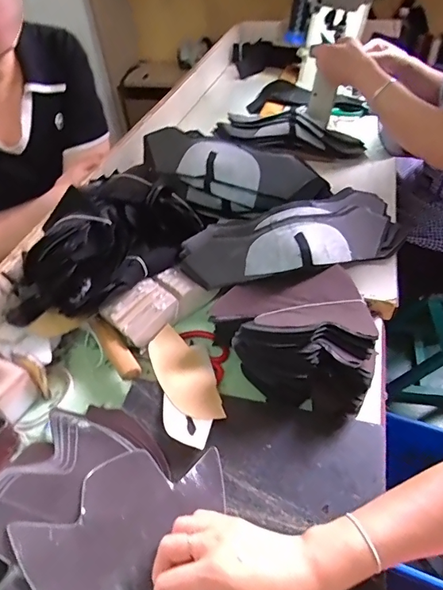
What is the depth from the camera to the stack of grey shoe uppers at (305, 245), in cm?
59.8
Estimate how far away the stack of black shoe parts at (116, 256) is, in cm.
59.3
